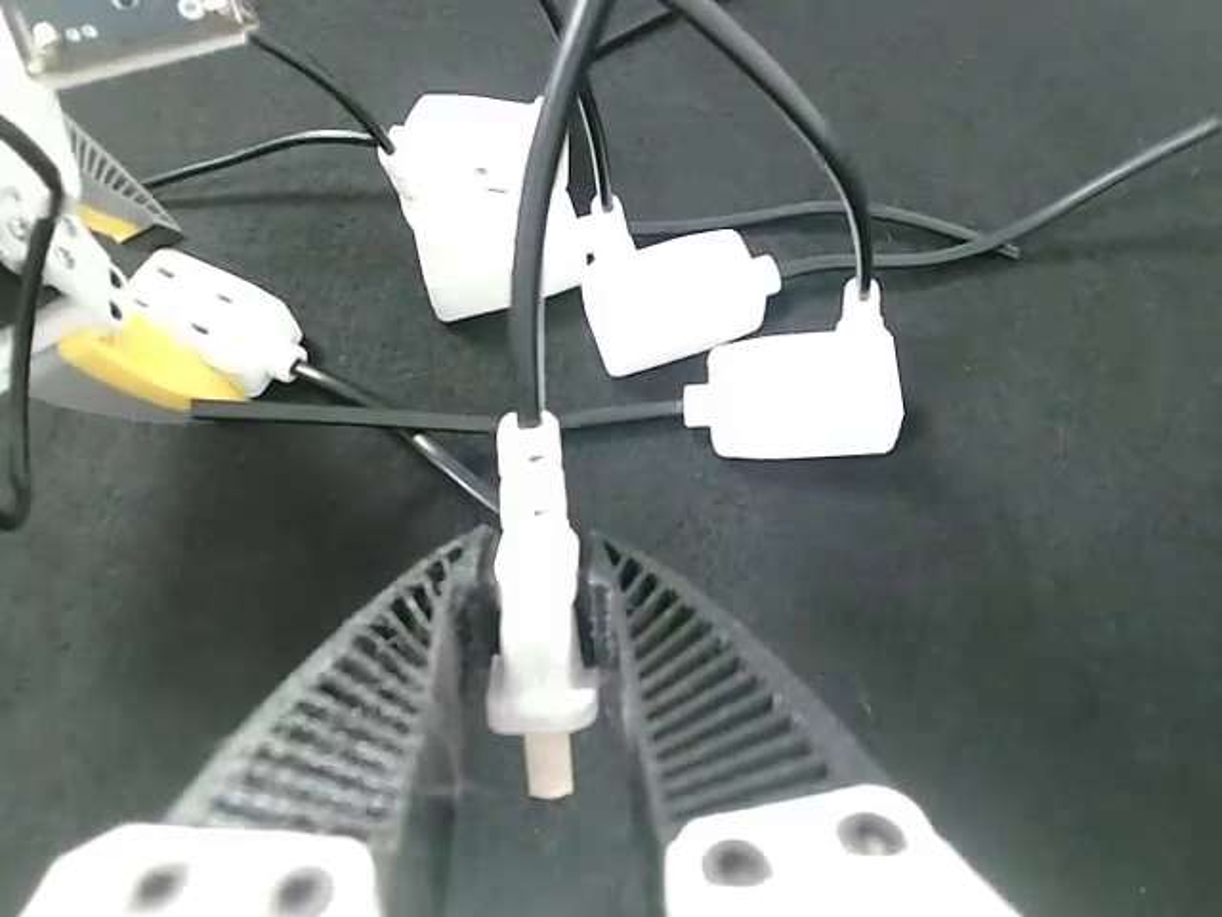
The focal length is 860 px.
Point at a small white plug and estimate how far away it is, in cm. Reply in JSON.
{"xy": [243, 333], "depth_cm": 25.7}
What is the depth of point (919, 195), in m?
0.277
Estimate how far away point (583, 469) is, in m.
0.245
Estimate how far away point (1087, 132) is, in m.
0.282
